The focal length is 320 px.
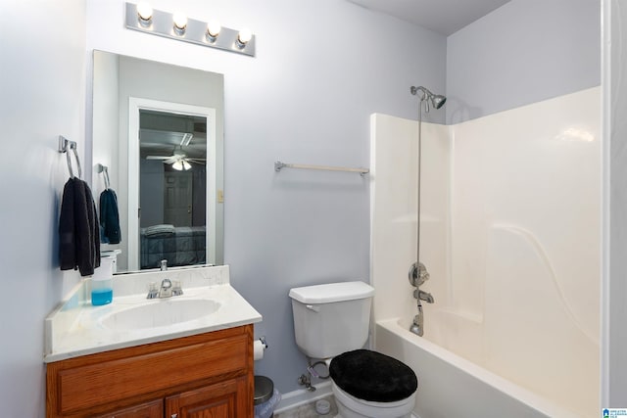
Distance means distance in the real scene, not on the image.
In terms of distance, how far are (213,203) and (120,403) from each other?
0.95m

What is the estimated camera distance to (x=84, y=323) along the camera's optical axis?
4.02 ft

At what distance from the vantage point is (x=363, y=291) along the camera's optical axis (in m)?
1.92

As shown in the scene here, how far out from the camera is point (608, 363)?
0.39 meters

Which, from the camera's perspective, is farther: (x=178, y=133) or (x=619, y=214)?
(x=178, y=133)

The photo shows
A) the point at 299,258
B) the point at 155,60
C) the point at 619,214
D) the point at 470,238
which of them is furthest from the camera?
the point at 470,238

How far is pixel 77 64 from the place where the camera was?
1340 millimetres

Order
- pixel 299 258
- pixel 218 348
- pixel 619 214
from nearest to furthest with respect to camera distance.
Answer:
pixel 619 214 → pixel 218 348 → pixel 299 258

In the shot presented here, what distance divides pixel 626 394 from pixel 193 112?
180 centimetres

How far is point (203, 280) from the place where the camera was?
5.53 ft

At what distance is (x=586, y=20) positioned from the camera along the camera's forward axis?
1797mm

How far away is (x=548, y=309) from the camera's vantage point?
1.87 m

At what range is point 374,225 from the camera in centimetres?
220

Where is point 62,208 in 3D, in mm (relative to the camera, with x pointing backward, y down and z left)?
(-1094, -3, 861)

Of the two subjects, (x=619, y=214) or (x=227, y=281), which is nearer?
(x=619, y=214)

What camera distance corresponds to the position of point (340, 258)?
2105 mm

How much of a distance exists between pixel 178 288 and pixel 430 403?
1472 millimetres

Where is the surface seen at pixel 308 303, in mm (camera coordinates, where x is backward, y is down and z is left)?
(-1774, 528, 30)

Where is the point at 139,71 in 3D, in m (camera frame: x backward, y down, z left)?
(-1.56, -0.67, 0.85)

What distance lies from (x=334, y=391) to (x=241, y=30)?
75.8 inches

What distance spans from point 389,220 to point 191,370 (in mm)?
1539

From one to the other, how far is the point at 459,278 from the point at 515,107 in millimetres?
1268

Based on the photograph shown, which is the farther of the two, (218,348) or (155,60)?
(155,60)
